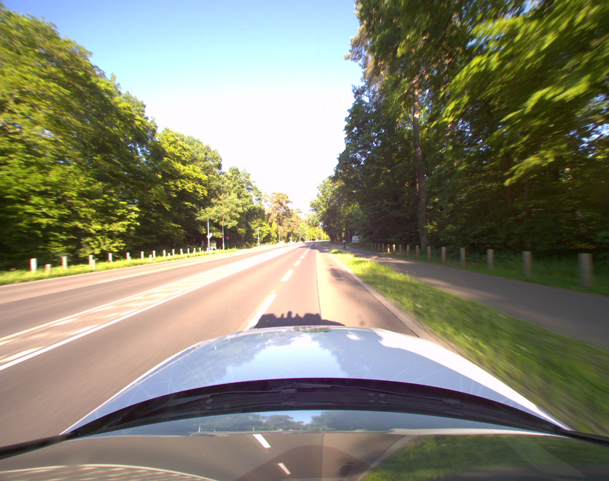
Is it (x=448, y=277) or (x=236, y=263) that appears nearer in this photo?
(x=448, y=277)

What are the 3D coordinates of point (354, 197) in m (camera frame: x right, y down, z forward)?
(5.42, -4.93, 27.24)

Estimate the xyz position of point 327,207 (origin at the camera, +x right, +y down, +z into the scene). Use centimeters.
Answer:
(592, -986, 7195)

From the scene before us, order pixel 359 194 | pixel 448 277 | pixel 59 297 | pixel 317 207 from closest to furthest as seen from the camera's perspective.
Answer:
1. pixel 59 297
2. pixel 448 277
3. pixel 359 194
4. pixel 317 207

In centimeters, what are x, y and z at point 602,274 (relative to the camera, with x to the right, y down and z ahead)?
(880, 106, 683)

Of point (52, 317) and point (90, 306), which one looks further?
point (90, 306)

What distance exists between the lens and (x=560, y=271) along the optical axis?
7.67 metres

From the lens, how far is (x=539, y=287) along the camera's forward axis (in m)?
6.19

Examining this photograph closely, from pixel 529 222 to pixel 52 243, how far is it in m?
28.4

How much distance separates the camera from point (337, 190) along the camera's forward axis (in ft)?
82.1

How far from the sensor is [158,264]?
16760 mm

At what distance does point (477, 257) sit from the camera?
12107 millimetres

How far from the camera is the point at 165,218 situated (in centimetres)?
2855

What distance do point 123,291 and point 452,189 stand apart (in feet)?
46.3

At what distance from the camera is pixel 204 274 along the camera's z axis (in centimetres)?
1067

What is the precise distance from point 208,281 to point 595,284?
1162 cm

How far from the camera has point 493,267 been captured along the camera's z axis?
9.13 metres

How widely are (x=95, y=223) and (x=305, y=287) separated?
19793mm

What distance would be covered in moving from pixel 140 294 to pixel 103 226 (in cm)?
1668

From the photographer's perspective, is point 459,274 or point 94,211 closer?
point 459,274

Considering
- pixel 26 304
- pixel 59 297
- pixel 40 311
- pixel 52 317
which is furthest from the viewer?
pixel 59 297

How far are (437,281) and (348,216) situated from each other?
57.3 m

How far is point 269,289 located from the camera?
7164mm
